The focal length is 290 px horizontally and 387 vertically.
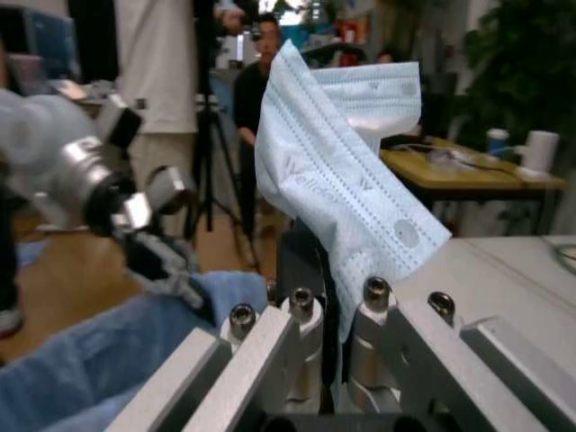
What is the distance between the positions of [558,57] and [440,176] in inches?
60.29

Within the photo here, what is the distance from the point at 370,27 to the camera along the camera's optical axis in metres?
2.468

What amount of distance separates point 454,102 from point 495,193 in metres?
1.525

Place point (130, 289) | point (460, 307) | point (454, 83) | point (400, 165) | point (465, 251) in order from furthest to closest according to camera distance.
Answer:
point (454, 83) → point (130, 289) → point (400, 165) → point (465, 251) → point (460, 307)

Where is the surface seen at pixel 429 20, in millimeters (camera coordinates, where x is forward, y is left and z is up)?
(2785, -1418, 1453)

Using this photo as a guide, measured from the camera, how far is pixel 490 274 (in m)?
0.590

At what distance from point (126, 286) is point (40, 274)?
63.6 centimetres

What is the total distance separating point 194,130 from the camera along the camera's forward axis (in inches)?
46.08

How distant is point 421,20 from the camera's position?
2854mm

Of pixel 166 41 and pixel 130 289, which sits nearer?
pixel 166 41

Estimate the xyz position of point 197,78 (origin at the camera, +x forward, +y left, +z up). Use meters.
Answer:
(1.183, 0.351, 0.432)

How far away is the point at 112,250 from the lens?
229.6cm

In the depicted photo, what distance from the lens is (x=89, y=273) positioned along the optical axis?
6.782 feet

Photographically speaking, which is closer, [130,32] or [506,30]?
[130,32]

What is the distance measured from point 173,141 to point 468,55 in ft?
8.258

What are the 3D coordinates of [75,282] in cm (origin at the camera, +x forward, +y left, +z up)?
(198.3, 142.9, -31.8)

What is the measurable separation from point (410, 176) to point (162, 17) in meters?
1.143

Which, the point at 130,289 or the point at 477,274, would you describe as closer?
the point at 477,274

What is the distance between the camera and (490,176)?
138.4 cm

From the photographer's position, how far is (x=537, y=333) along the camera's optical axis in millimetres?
456

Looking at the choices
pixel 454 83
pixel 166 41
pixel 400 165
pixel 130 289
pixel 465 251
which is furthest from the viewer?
pixel 454 83

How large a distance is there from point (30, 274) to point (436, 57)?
142.71 inches

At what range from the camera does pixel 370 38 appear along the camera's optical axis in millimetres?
2492
